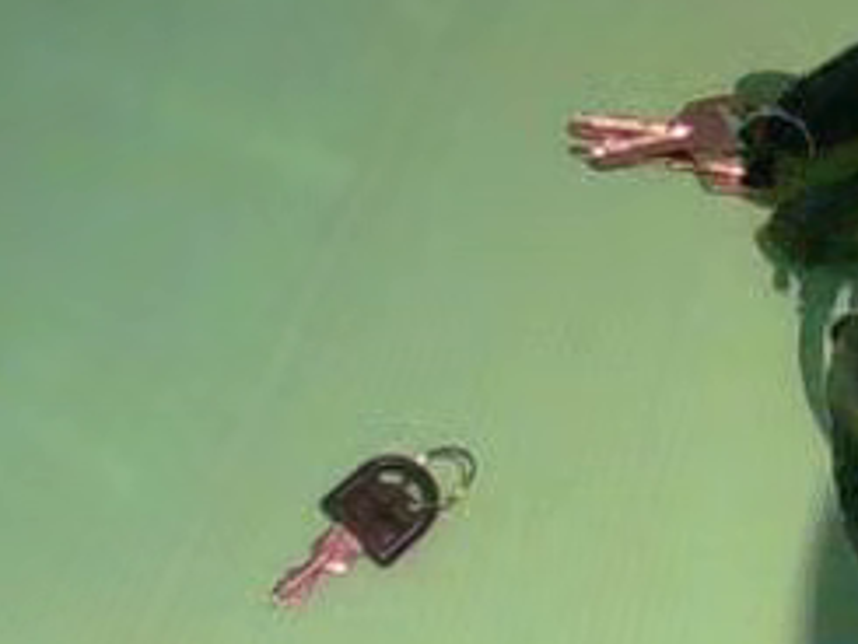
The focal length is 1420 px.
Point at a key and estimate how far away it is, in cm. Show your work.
Location: (390, 502)
Edges: (287, 603), (441, 449)
Size in pixels = √((441 - 287)² + (603 - 449)²) = 218 px
True size ≈ 4.8 cm
Depth = focal length · true size / size in pixels = 1420 · 4.8 / 218 = 31.3 cm
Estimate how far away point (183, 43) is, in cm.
39.0
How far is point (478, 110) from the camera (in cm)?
37.3
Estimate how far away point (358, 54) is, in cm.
38.6
